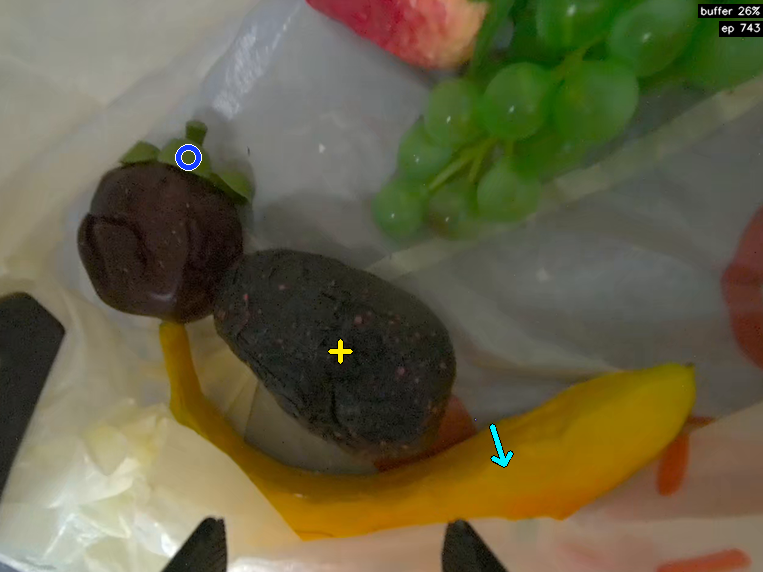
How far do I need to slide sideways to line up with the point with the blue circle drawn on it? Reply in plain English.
The side-to-side move that centers the gripper on the point with the blue circle drawn on it is 52 millimeters to the left.

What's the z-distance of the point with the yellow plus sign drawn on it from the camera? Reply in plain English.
The depth of the point with the yellow plus sign drawn on it is 113 millimeters.

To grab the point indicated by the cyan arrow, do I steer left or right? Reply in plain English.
To grasp the point indicated by the cyan arrow, the jaws have to slide right.

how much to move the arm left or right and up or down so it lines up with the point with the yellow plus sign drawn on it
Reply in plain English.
Lining up the fingers on the point with the yellow plus sign drawn on it means moving them 2 millimeters to the right and 26 millimeters up.

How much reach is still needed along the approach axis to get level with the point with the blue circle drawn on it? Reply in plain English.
Depth-wise, along the approach, the point with the blue circle drawn on it lies in front of the fingers by 95 millimeters.

